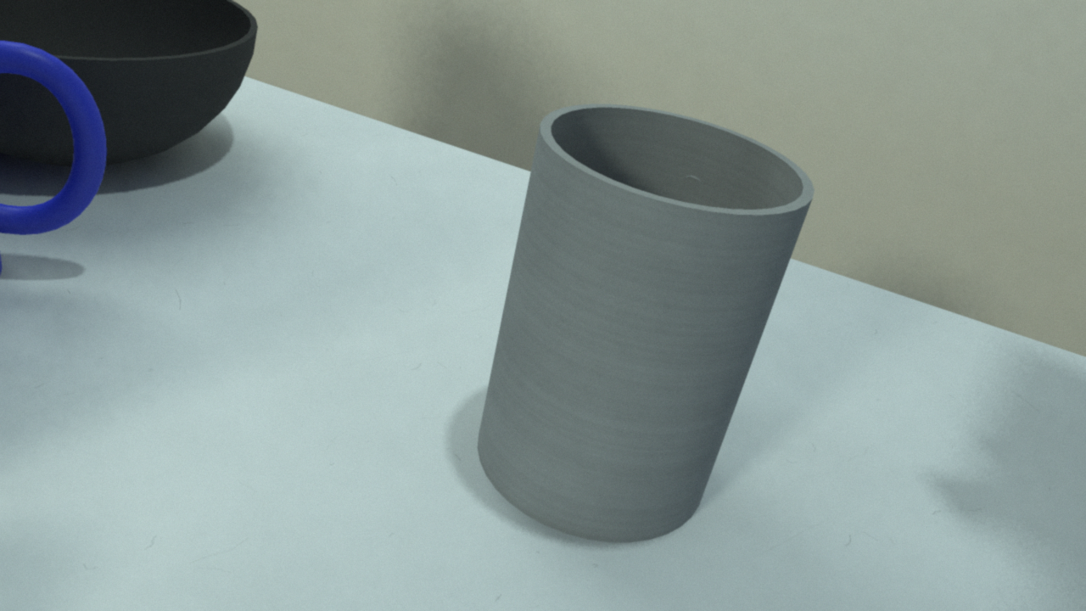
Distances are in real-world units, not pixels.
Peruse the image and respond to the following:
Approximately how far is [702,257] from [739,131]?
51.2 cm

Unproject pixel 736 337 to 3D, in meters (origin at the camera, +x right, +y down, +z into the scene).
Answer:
(0.051, 0.008, 0.238)

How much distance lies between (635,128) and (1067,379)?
0.884ft

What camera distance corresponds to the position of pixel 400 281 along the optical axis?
375 mm

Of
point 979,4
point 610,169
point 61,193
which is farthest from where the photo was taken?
point 979,4

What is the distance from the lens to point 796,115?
0.682 meters

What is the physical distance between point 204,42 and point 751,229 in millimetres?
361

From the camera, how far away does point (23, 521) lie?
0.757ft

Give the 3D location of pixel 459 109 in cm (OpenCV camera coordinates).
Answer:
(-7.3, -17.2, 78.4)

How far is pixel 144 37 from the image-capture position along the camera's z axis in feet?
1.570

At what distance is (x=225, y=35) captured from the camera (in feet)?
1.516

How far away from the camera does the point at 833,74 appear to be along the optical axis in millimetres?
660

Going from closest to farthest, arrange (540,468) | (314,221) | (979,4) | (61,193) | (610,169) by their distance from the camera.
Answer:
1. (540,468)
2. (610,169)
3. (61,193)
4. (314,221)
5. (979,4)

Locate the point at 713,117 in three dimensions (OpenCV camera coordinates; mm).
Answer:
(134, -148, 705)

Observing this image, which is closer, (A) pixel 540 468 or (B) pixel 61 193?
(A) pixel 540 468

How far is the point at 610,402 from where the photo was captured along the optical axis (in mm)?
241

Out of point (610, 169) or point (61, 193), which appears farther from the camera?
point (61, 193)

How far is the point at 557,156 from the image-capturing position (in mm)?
226

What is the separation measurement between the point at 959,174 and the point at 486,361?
47.2cm

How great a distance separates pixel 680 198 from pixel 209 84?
0.224 m

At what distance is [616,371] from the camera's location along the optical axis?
0.774 ft

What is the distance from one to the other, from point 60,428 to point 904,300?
14.96 inches

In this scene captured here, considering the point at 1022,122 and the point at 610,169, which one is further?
the point at 1022,122
